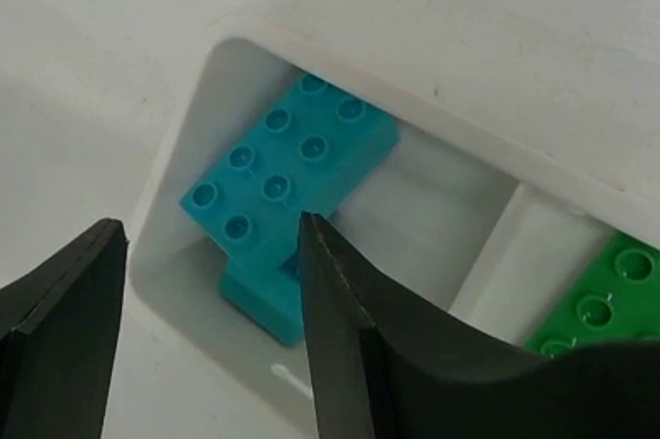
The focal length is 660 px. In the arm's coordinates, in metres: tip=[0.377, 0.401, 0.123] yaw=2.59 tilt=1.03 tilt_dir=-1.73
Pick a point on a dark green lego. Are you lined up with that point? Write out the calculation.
Dark green lego: pixel (637, 294)
Going straight down, the gripper lands at: (362, 209)
Offset right in the picture ≈ 0.079 m
Offset up in the picture ≈ -0.020 m
Picture right, in the arm's axes = (cos(yaw), sin(yaw)) = (cos(2.59), sin(2.59)) = (-0.852, 0.524)
Picture up, in the arm's axes = (-sin(yaw), cos(yaw)) = (-0.524, -0.852)
Move = offset right × picture right + offset up × picture up = 0.079 × (-0.852, 0.524) + (-0.020) × (-0.524, -0.852) = (-0.057, 0.058) m
Goal = tip + move = (0.377, 0.401) + (-0.057, 0.058) = (0.320, 0.459) m
Distance to move = √((-0.057)² + 0.058²) = 0.081 m
Lined up (within 0.02 m)? 0.081 ≥ 0.02, so no
